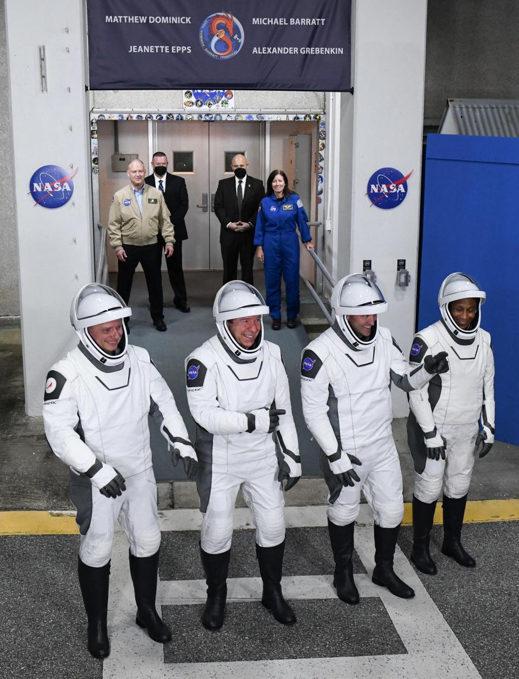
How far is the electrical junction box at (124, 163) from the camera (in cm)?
1147.7
